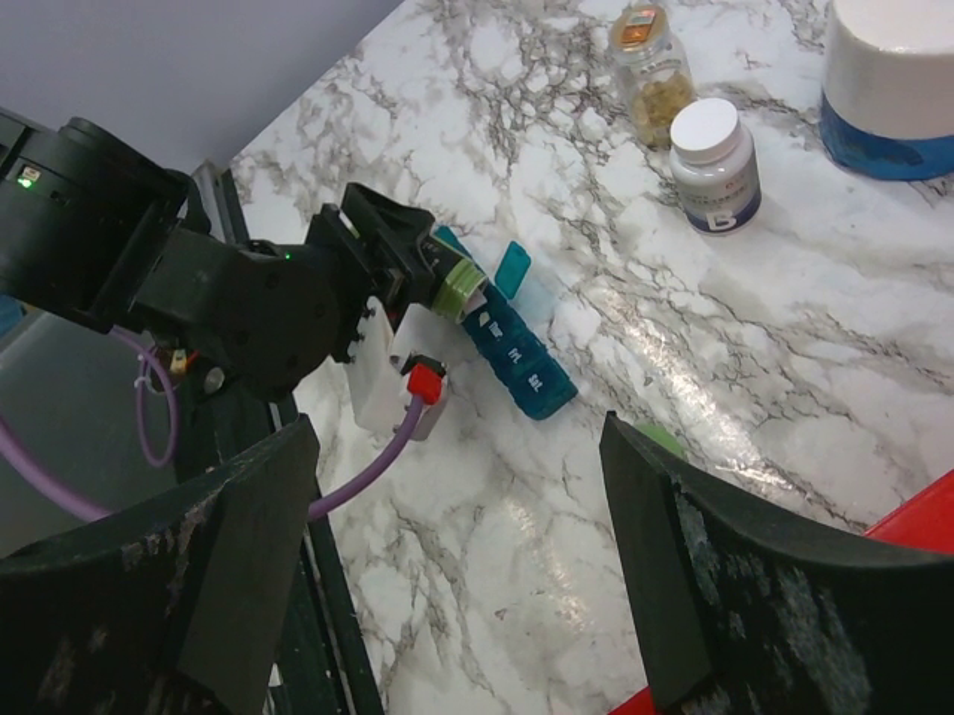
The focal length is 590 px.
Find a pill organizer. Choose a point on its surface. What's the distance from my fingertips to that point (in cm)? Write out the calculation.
Where the fingertips would meet: pixel (457, 438), depth ≈ 14.9 cm
Pill organizer: pixel (516, 358), depth ≈ 42.2 cm
Ahead = object depth - fingertip depth = 42.2 - 14.9 = 27.3 cm
Right of the fingertips ≈ 3.1 cm
Down from the fingertips ≈ -2.1 cm
Total distance = sqrt(ahead^2 + right^2 + down^2) = sqrt(27.3^2 + 3.1^2 + (-2.1)^2) = 27.6 cm
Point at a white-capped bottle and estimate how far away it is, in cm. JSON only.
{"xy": [711, 164], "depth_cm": 35.1}
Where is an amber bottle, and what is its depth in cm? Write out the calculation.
Position in the image: (652, 67)
Opposite edges: (617, 85), (687, 65)
Apparent size = sqrt((687 - 617)^2 + (85 - 65)^2) = 73 px
True size ≈ 4.9 cm
Depth = focal length * true size / apparent size = 590 * 4.9 / 73 = 39.6 cm
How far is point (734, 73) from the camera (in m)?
0.45
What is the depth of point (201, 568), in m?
0.09
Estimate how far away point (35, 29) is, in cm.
63.2
